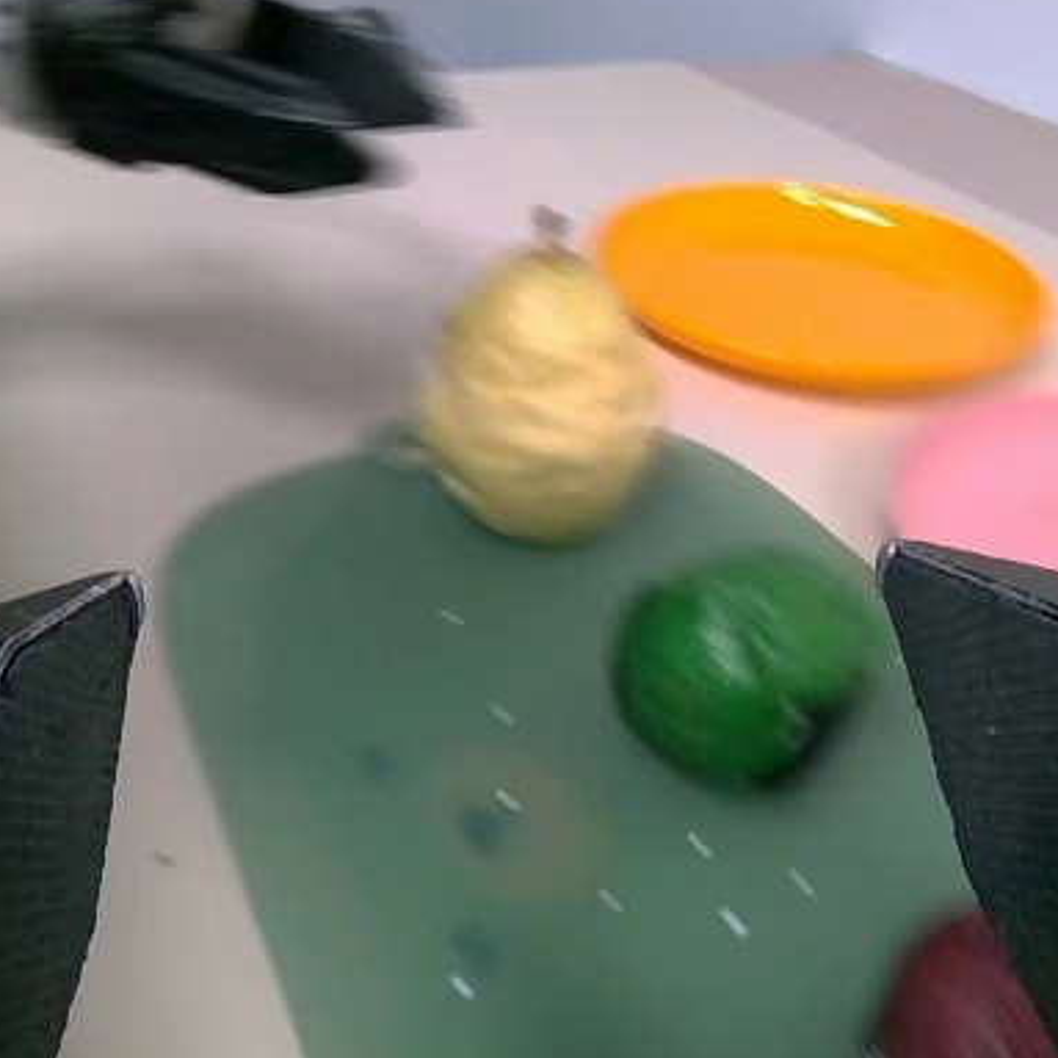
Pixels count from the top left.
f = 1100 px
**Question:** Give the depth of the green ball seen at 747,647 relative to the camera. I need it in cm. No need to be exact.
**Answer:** 24

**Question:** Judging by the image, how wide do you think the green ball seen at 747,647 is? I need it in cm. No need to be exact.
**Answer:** 5

